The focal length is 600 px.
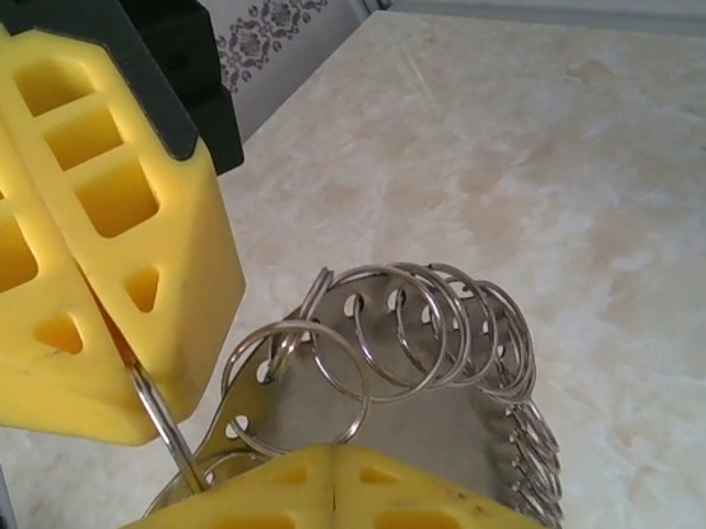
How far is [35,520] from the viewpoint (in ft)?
1.742

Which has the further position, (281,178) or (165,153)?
(281,178)

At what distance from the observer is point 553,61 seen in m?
0.571

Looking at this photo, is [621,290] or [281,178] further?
[281,178]

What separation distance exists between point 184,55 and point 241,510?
10.9 centimetres

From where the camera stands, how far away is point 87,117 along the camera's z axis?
0.090m

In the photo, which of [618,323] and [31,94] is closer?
[31,94]

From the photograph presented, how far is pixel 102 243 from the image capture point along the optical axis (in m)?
0.083

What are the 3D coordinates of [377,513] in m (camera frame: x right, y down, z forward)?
(0.003, 0.029, 0.071)

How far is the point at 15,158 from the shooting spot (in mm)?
85

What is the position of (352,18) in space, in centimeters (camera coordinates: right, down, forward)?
(-0.1, -35.5, 85.2)

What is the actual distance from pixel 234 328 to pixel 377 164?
0.216m

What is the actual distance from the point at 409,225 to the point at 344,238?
0.217ft

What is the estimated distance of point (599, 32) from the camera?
22.26 inches

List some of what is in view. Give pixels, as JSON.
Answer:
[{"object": "flat metal plate", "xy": [453, 403]}, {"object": "thin wire ring", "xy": [165, 429]}]

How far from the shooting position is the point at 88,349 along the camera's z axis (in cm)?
7.8

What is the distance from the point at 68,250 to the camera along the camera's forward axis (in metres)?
0.082
